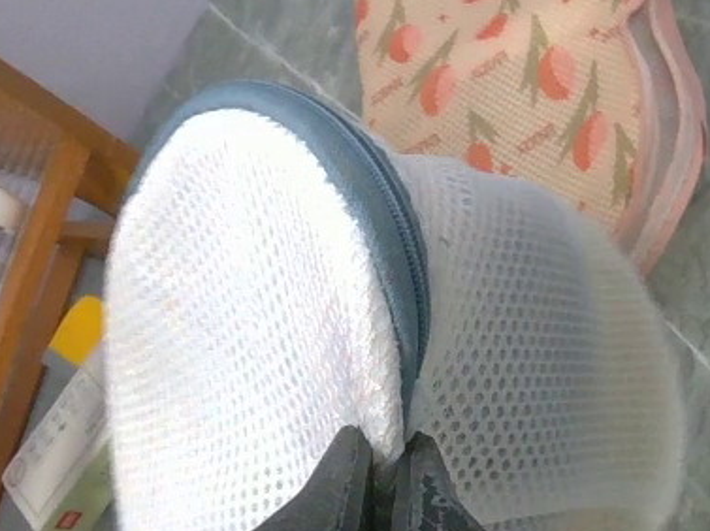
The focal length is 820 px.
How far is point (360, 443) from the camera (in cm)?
13.1
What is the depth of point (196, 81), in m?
0.586
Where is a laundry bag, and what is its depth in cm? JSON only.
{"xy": [356, 285], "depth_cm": 13.8}
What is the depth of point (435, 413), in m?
0.149
